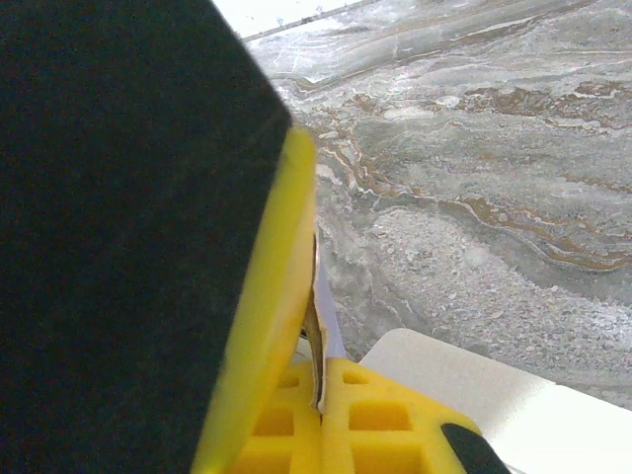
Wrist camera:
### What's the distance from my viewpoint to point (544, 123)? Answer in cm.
about 24.3 cm

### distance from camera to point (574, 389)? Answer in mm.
about 159 mm

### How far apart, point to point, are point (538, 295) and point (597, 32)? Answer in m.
about 0.215 m

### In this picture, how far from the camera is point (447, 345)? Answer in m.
about 0.181 m

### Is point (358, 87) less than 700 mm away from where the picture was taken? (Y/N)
Y

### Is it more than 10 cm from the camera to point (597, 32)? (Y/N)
Y

